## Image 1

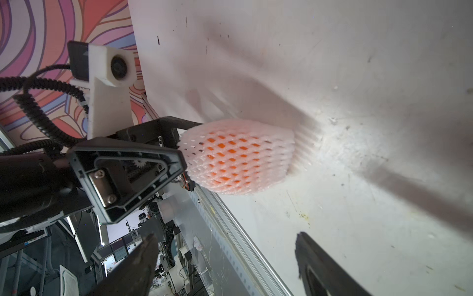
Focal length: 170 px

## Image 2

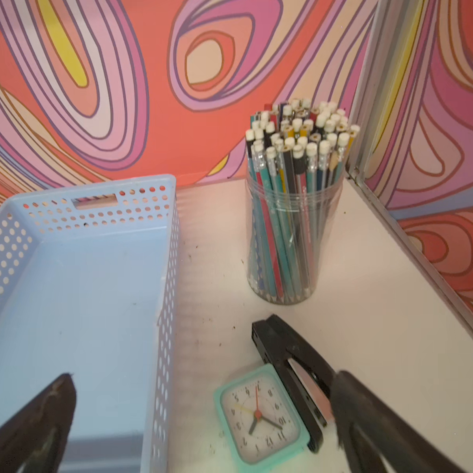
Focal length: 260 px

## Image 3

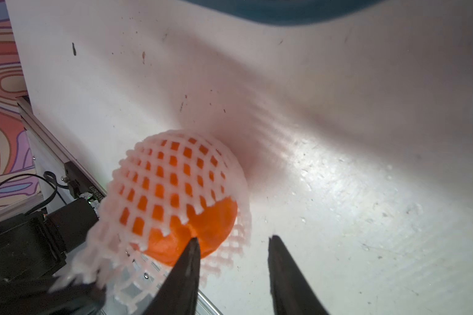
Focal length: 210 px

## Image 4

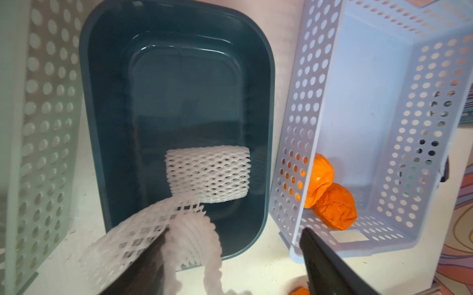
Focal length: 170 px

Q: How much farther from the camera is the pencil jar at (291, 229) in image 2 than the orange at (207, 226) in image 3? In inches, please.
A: 4.5
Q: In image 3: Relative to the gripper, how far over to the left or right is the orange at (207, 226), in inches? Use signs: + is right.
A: -0.7
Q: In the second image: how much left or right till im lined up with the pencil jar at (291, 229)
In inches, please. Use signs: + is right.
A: 2.9
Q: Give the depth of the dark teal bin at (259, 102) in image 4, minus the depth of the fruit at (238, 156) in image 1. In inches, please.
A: 2.4
